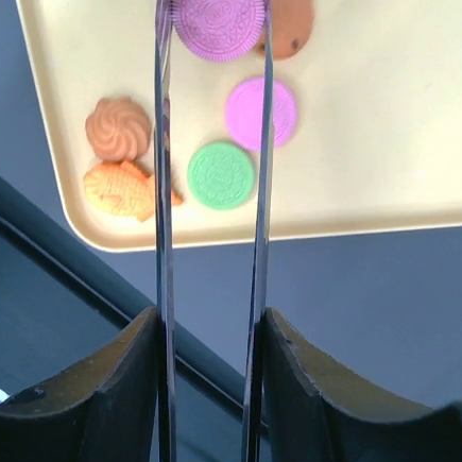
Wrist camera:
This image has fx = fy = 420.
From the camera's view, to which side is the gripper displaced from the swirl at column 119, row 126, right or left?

Right.

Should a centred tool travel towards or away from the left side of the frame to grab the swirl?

Towards.

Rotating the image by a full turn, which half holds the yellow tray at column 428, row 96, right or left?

Right.

